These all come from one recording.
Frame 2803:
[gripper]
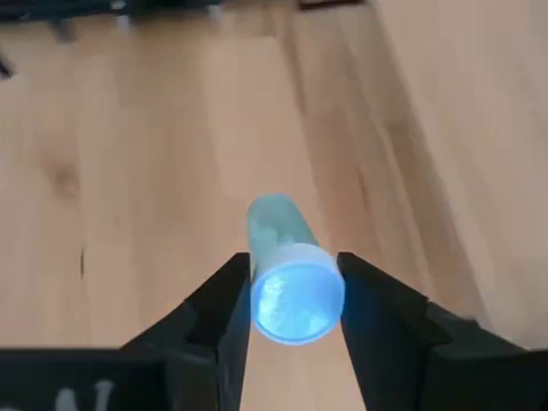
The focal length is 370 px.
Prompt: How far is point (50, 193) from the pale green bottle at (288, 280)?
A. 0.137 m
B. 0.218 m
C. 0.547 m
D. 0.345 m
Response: D

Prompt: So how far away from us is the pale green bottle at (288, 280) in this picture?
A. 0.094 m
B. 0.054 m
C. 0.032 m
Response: A

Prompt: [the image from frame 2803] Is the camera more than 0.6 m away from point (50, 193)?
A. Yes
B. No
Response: B

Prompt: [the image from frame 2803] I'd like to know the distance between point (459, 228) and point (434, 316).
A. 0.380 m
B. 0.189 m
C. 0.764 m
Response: B

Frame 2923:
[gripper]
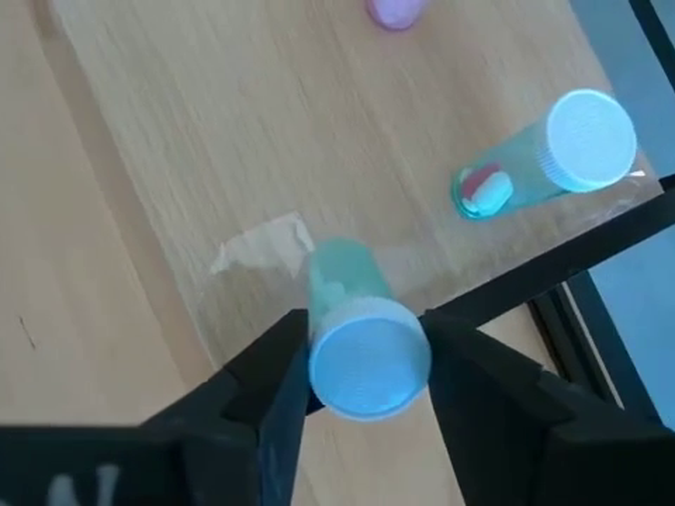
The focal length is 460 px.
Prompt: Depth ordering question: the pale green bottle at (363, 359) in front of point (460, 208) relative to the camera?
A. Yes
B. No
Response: A

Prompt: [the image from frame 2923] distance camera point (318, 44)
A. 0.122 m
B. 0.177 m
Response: B

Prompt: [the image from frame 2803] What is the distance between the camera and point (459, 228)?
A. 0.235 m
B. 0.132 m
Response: A

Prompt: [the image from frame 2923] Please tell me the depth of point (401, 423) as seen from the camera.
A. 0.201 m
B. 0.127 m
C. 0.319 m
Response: C

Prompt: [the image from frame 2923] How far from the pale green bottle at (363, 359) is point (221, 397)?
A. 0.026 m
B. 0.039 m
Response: B

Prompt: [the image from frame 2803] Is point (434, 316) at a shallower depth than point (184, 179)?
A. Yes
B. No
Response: A

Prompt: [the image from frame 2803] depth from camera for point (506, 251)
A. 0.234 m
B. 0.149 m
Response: A

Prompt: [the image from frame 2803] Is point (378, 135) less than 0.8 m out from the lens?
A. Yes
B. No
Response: A

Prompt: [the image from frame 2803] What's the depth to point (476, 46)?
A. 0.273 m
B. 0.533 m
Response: A

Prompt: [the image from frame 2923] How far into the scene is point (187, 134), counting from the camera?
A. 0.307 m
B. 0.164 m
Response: B

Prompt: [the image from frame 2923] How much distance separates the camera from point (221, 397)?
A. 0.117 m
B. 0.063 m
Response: B

